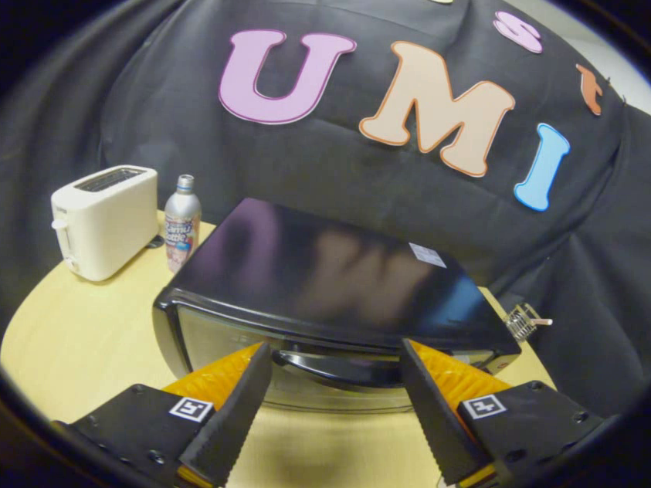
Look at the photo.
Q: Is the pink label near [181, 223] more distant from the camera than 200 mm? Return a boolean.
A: true
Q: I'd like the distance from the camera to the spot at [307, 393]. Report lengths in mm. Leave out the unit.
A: 190
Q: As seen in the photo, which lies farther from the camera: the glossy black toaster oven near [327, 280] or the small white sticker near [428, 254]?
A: small white sticker
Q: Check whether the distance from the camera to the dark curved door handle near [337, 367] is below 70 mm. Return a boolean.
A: false
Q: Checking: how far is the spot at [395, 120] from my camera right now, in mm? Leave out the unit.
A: 492
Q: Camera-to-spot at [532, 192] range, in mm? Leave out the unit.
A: 560
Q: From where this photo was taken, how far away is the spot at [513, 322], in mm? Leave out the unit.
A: 500
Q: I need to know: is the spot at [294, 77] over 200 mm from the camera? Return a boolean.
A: true
